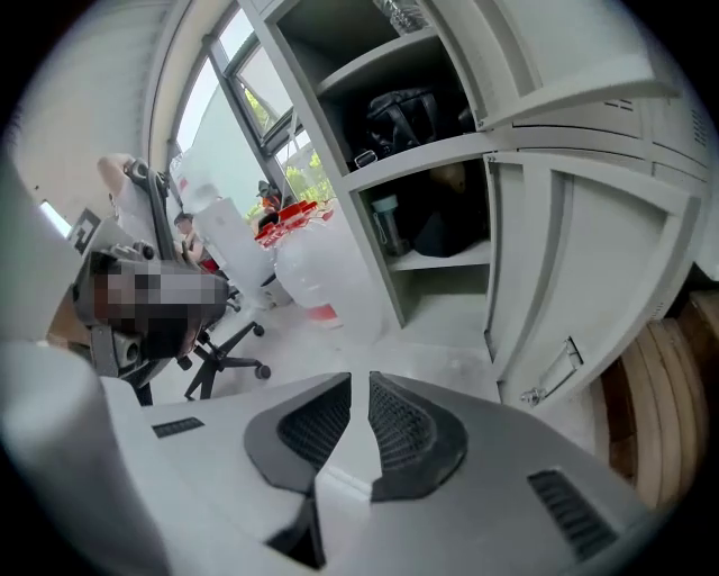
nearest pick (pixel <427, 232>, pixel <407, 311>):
Pixel <427, 232>.
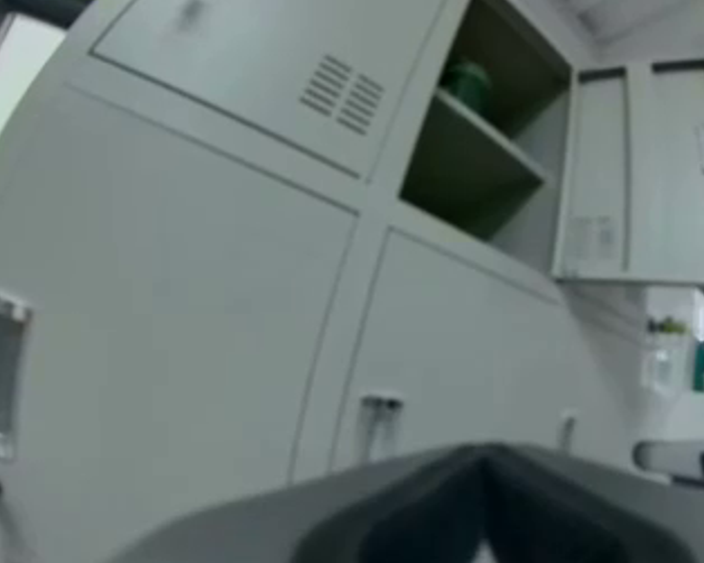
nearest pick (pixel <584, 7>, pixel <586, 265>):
Pixel <586, 265>.
